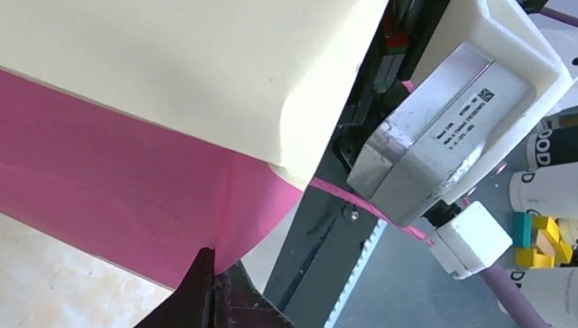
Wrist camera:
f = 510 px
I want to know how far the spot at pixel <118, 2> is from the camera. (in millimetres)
Somewhere near 111 millimetres.
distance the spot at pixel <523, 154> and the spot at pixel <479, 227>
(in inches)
About 28.4 inches, straight-line.
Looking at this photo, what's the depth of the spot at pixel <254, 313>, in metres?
About 0.093 metres from the camera.
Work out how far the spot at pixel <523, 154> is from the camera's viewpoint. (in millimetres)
Its depth is about 831 millimetres.
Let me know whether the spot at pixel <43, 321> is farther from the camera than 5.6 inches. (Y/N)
Y
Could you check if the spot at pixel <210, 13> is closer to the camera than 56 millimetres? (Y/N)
N
